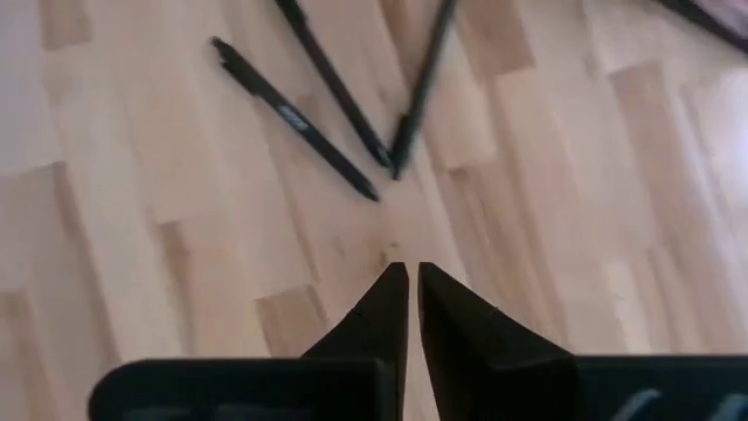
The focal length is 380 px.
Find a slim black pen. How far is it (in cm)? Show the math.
Position in the image: (240, 69)
Endpoints: (212, 42), (376, 200)
Span in the image = sqrt((376 - 212)^2 + (200 - 42)^2) = 228 px
Physical span ≈ 14.2 cm
Depth = focal length * physical span / span in the image = 380 * 14.2 / 228 = 23.7 cm
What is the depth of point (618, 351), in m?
0.239
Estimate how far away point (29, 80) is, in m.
0.235
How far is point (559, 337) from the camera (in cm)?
23.8
